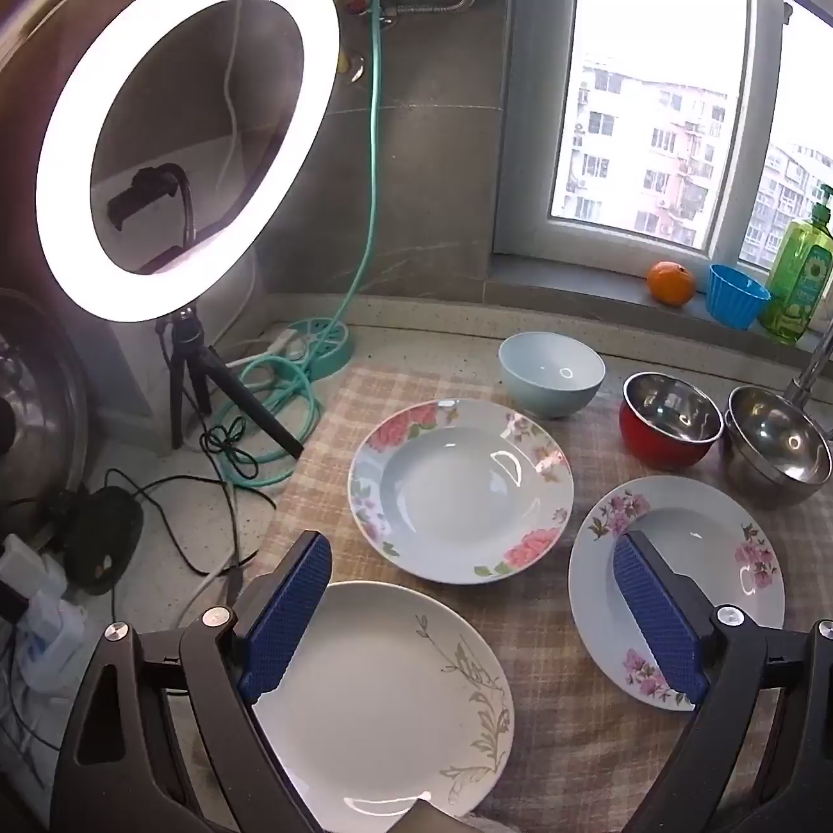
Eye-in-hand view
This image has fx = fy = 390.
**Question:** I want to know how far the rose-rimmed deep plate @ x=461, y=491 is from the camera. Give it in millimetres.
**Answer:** I'd say 335mm.

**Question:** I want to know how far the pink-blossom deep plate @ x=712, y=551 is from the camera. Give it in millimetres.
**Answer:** I'd say 293mm.

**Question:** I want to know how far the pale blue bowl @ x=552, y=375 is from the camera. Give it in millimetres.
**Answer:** I'd say 417mm.

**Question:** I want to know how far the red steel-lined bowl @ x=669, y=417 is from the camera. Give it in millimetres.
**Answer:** I'd say 388mm.

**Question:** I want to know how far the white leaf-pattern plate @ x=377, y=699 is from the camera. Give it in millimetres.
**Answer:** I'd say 211mm.

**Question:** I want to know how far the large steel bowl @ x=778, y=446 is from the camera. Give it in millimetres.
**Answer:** I'd say 344mm.

